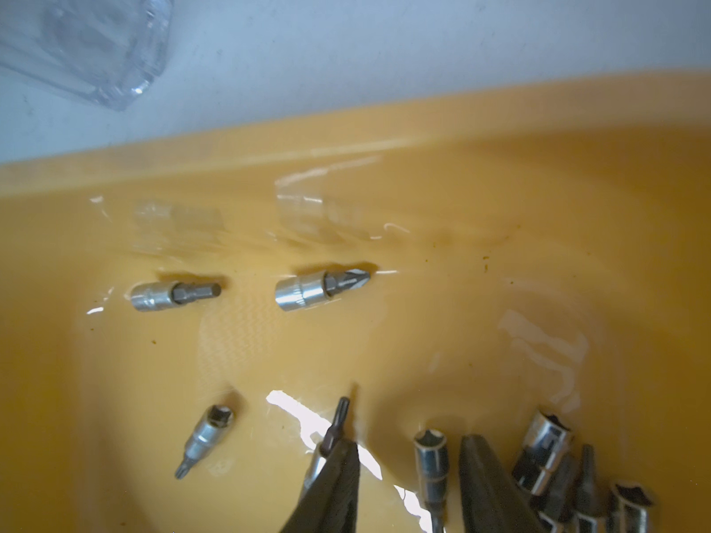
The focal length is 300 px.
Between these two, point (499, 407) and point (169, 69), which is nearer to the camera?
point (499, 407)

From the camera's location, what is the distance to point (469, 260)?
9.5cm

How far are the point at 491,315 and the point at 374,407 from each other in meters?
0.05

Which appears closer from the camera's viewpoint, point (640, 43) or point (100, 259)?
point (640, 43)

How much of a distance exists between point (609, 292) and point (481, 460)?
0.06 metres

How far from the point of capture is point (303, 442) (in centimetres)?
11.0

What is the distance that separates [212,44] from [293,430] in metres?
0.14

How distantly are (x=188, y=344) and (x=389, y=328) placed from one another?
8.1cm

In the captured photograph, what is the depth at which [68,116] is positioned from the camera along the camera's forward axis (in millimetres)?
141

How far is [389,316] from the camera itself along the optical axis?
10.1 cm

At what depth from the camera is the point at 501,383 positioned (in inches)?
3.61

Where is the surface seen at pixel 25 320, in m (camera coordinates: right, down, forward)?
(-0.128, 0.020, 0.126)

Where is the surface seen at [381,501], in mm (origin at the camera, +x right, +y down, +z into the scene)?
(10, 77, 102)

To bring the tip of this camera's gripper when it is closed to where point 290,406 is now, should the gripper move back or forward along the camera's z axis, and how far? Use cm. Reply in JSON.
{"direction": "forward", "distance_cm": 1.9}

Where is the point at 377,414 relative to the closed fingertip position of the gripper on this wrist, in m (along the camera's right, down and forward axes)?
(-0.004, -0.005, 0.010)

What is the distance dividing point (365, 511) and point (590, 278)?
0.343 feet

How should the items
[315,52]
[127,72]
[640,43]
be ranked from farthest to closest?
[127,72], [315,52], [640,43]

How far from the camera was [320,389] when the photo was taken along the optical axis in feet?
0.35

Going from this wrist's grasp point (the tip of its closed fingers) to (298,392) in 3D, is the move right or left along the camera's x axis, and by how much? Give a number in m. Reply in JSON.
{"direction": "left", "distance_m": 0.033}

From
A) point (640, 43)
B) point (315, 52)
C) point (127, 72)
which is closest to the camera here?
point (640, 43)

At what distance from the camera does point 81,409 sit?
137mm

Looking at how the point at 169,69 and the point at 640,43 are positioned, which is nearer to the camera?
the point at 640,43

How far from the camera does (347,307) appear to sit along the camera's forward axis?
105mm

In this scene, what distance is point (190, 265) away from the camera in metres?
0.12

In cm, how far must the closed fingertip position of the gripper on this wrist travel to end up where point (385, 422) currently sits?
1.0

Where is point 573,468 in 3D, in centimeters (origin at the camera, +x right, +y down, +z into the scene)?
(6.6, 5.7, 8.4)
